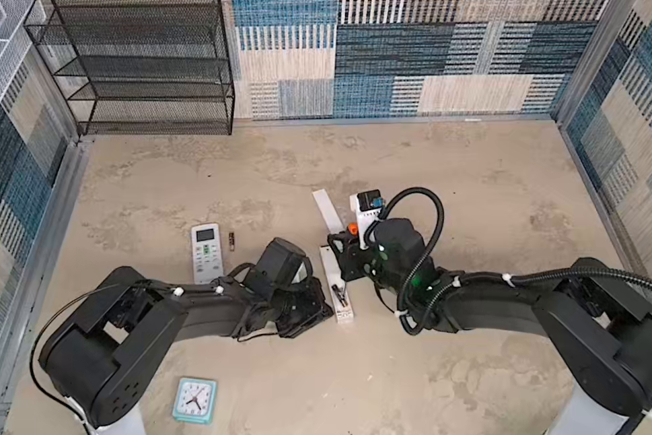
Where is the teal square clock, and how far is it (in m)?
(194, 397), 0.815 m
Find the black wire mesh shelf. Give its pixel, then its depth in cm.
(128, 58), 112.9 cm
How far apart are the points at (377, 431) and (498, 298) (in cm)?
35.6
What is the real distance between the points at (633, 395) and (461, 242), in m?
0.57
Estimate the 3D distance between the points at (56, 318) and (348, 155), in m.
0.82
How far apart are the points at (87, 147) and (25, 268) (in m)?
0.31
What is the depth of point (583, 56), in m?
1.15
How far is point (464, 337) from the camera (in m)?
0.90
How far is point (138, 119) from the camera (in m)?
1.24
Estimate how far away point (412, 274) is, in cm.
72.4
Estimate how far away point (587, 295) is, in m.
0.55
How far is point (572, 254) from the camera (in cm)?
101.6
